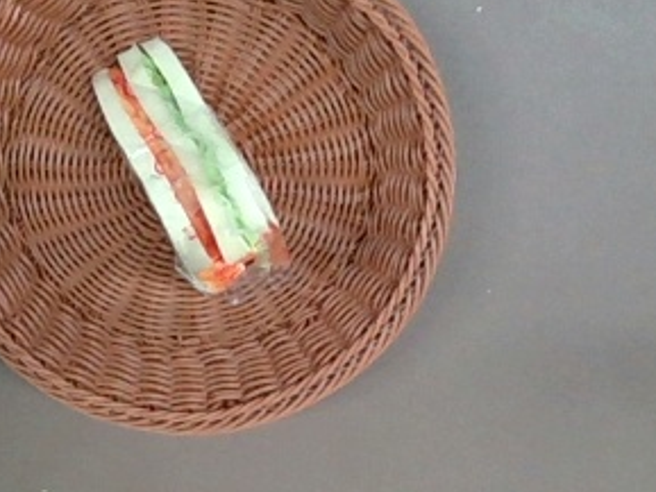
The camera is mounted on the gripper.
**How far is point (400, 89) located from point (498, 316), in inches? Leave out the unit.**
6.6

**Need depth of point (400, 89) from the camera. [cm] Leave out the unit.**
48.8

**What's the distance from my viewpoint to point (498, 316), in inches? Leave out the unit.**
22.5

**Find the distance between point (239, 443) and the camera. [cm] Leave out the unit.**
57.3

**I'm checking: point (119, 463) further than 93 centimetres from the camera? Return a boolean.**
false

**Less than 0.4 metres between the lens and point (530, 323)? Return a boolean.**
false

